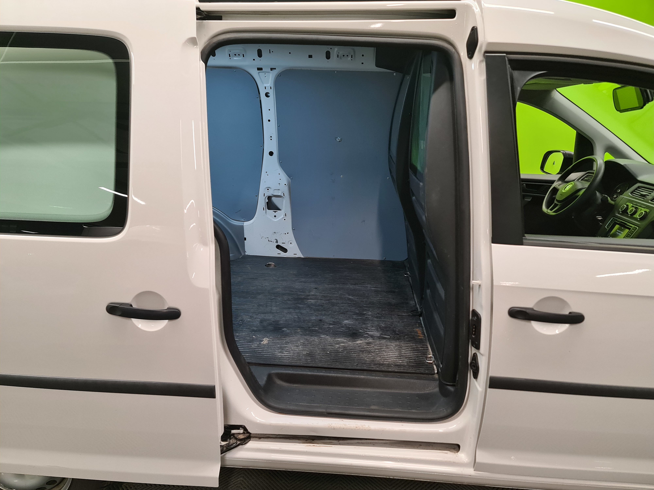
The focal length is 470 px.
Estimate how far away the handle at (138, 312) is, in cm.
119.1
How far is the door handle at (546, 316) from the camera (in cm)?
124.2
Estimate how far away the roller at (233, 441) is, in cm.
144.6
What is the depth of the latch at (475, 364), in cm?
136.5
